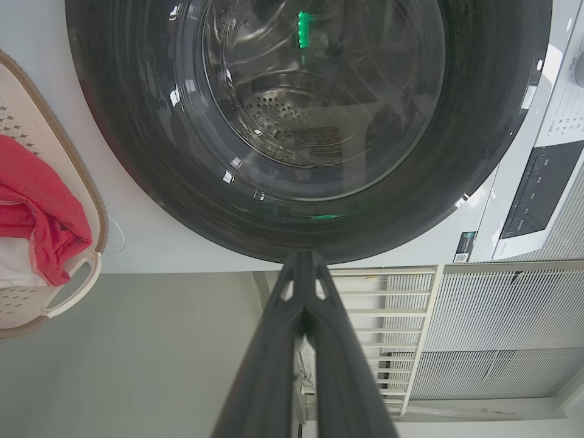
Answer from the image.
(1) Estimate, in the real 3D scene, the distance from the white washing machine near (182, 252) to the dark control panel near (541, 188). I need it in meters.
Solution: ~0.526 m
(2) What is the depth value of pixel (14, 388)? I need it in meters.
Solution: ~0.449 m
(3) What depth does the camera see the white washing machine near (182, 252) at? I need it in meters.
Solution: ~0.484 m
